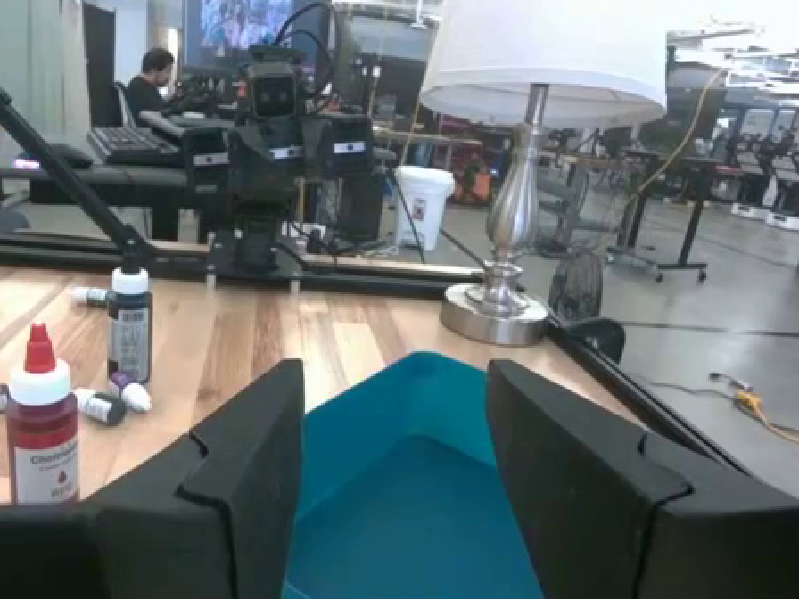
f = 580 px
- Does the gripper undershoot the red bottle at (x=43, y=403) with its fingertips when it advances 20 centimetres in its pointing direction? Answer yes or no.
- No
- is the red bottle right of your jaws? Answer yes or no.
- No
